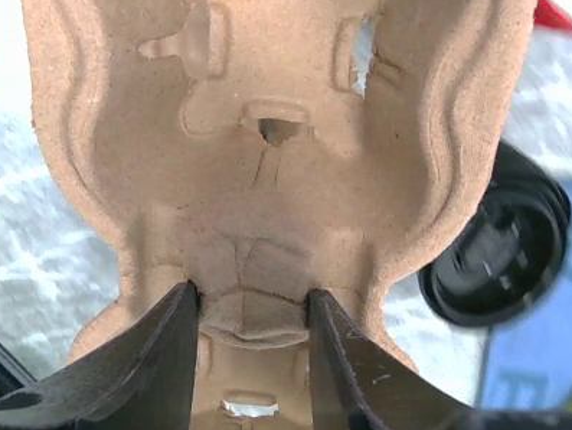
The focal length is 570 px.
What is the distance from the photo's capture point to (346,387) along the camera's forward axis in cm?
8.2

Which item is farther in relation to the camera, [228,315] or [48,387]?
[228,315]

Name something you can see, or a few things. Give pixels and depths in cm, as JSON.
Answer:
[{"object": "carrier", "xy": [283, 98], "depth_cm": 15.9}]

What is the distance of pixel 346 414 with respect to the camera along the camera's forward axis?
7.1 cm

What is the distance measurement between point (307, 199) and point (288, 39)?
0.144ft

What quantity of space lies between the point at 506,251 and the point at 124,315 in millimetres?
253

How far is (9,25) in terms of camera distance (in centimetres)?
30.1

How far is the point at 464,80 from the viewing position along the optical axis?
0.12 metres

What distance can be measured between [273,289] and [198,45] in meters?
0.07

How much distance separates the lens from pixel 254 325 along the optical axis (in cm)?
14.8

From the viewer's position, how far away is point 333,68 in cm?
15.5

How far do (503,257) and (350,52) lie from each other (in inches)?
8.92

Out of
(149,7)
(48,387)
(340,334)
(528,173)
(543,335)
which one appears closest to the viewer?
(48,387)

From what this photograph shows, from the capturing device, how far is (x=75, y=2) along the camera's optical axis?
119 mm

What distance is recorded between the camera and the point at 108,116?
0.434 feet

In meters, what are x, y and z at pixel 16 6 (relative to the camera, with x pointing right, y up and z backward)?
(-0.143, 0.111, -0.299)

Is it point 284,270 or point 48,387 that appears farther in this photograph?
point 284,270

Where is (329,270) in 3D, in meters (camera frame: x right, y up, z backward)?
(0.011, -0.014, -0.143)
